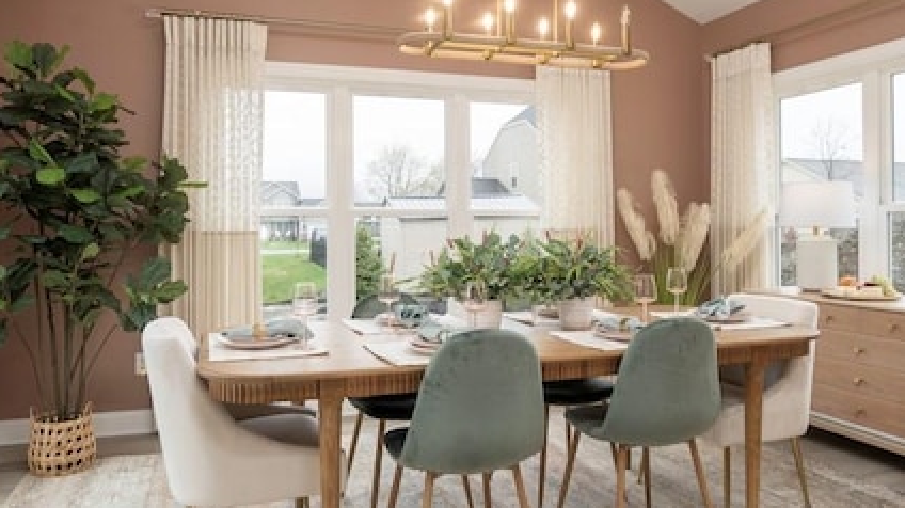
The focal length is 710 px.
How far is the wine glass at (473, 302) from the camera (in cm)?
258.8
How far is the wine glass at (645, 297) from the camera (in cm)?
269.0
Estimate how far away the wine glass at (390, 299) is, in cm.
278.3
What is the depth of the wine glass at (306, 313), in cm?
257.0
